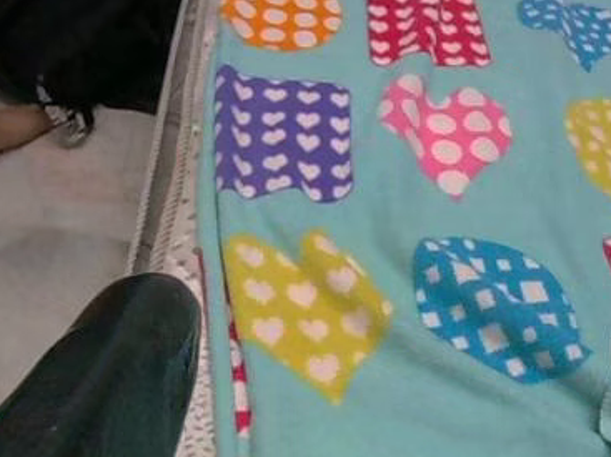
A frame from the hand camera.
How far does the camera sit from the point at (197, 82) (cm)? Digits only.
59.6
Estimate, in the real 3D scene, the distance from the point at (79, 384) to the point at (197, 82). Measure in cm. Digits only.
54.9
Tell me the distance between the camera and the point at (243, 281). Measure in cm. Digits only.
45.3
